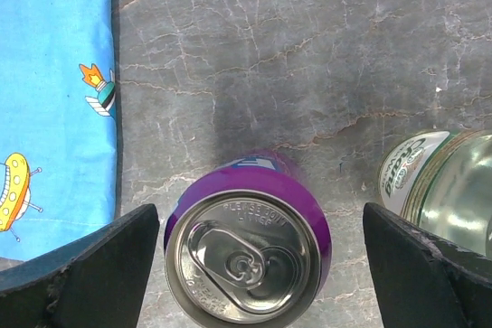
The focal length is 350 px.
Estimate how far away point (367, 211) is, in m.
0.14
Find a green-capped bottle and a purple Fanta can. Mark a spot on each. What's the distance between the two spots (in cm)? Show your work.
Green-capped bottle: pixel (472, 188), depth ~ 11.7 cm
Purple Fanta can: pixel (247, 238), depth ~ 12.0 cm
Difference in the image plane ~ 7.7 cm
Depth difference = 12.0 - 11.7 = 0.3 cm
Total distance = sqrt(difference in the image plane**2 + depth difference**2) = sqrt(7.7**2 + 0.3**2) = 7.7 cm
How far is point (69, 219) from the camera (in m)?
0.23
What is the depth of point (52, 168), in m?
0.23
